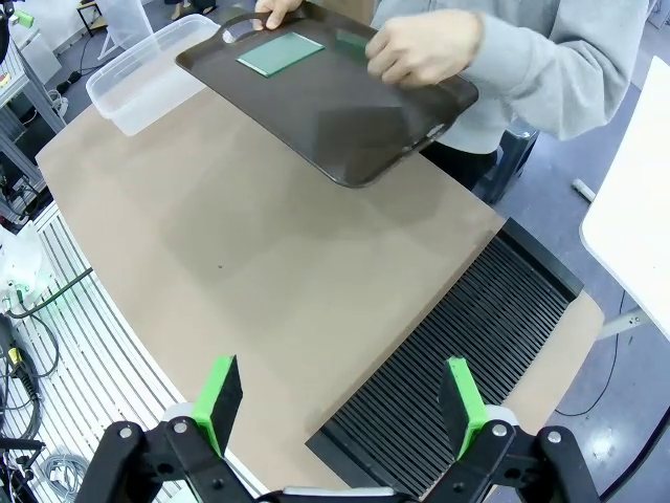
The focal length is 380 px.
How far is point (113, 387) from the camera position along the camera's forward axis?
65.6cm

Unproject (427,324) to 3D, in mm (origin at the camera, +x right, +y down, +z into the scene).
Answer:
(138, 91, 547)

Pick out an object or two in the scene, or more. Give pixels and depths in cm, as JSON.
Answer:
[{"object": "rack", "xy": [461, 335], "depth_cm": 54.0}]

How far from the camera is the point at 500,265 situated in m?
0.579

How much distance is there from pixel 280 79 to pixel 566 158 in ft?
5.989

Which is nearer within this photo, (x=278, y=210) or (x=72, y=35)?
(x=278, y=210)

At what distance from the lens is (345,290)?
23.17 inches

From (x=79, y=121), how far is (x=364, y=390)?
2.942ft

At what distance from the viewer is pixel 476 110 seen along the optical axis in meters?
0.612

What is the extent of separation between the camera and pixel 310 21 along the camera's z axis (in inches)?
23.29

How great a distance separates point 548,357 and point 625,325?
0.422 m

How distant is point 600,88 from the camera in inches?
14.57

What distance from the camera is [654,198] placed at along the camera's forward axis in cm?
65.7

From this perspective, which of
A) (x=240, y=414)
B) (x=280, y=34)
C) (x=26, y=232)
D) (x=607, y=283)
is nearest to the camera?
(x=240, y=414)

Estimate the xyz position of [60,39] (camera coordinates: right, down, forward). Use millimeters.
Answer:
(-2258, -1838, 2065)

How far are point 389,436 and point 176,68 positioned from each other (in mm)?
919

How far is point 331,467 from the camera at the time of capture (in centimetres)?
45.2

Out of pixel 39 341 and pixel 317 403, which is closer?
pixel 317 403
